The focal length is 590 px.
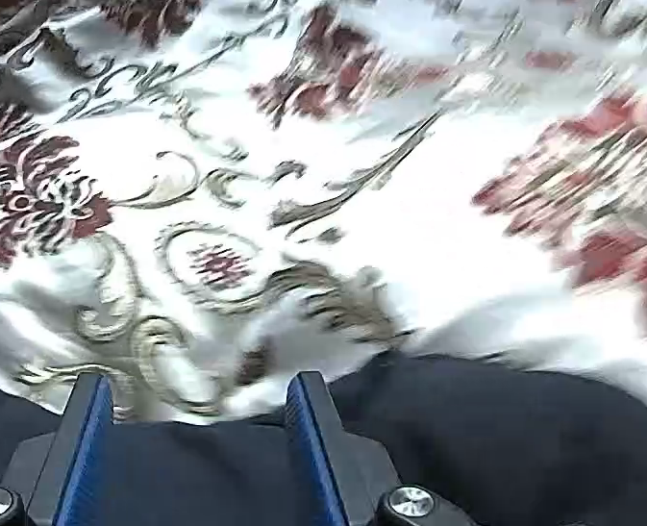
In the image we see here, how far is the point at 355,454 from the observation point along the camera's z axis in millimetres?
101

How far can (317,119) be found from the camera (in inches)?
15.98

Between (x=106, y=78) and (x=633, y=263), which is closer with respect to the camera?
(x=633, y=263)

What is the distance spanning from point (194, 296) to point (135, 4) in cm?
45.1

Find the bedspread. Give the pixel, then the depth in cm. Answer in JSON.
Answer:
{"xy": [380, 166], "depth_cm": 31.3}

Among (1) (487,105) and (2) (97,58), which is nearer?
(1) (487,105)

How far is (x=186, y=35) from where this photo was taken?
0.57 m

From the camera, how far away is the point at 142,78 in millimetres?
560

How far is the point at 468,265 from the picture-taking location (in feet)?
0.78

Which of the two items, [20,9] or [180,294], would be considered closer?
[180,294]

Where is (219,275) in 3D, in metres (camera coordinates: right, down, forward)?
(-0.062, 0.008, 0.356)

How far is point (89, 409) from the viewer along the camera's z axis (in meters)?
0.11

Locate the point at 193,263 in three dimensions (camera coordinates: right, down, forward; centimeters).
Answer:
(-7.9, 0.1, 35.9)

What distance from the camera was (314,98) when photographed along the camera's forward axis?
429mm

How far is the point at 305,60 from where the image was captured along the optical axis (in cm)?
46.9

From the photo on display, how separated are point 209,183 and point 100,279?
0.10m

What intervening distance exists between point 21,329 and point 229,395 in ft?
0.45

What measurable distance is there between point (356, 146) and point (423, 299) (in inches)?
5.34
